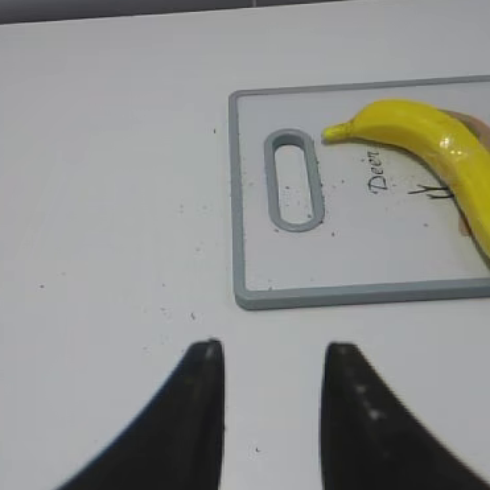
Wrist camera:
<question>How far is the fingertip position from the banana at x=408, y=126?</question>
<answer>0.383 metres</answer>
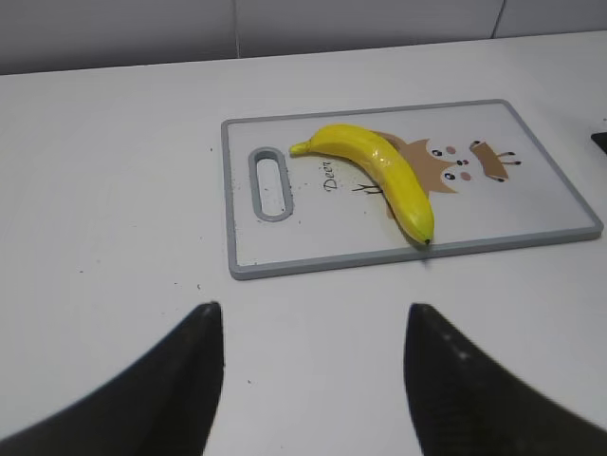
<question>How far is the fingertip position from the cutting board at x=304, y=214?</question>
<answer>0.330 metres</answer>
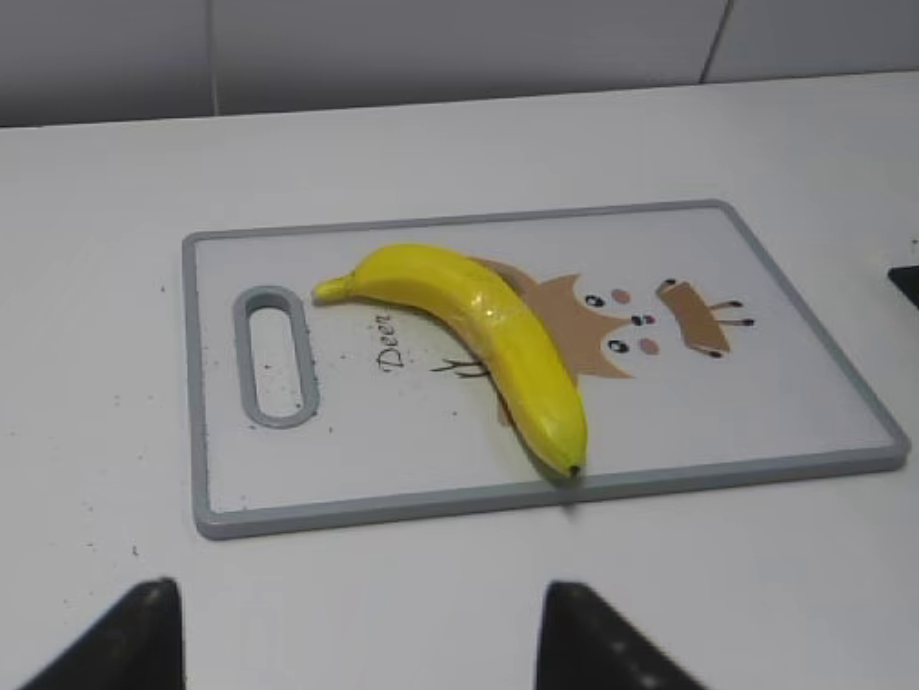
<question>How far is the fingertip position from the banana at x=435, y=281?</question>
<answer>0.376 metres</answer>
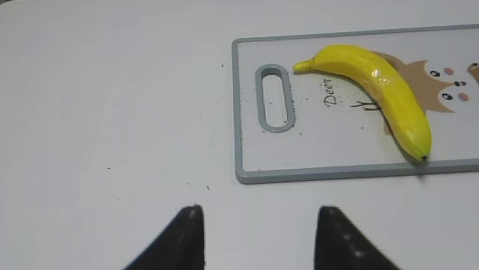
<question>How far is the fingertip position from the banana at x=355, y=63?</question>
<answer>0.380 metres</answer>
